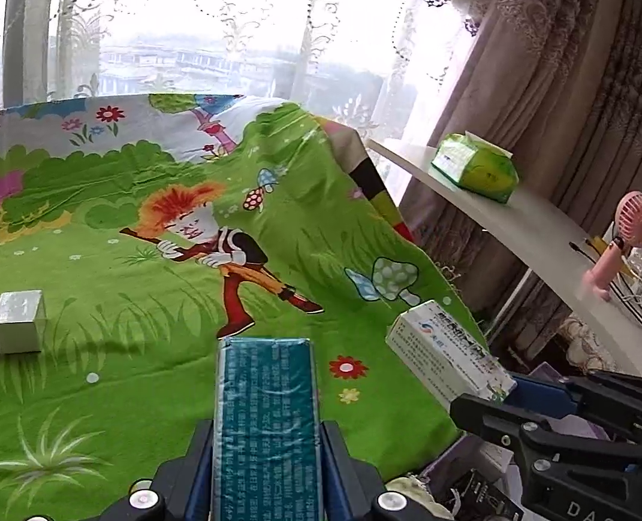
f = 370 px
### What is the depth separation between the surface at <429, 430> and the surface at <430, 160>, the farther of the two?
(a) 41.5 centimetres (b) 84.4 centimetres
a

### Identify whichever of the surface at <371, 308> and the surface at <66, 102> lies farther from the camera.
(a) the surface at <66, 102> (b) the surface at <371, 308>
a

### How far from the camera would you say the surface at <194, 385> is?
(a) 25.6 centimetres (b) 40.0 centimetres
a

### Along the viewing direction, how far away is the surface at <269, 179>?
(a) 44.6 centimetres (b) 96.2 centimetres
a

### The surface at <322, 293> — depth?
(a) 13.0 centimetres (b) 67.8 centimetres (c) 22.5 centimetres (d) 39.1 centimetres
d

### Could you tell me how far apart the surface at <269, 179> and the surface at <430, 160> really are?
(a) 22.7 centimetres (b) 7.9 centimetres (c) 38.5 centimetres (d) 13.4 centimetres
c

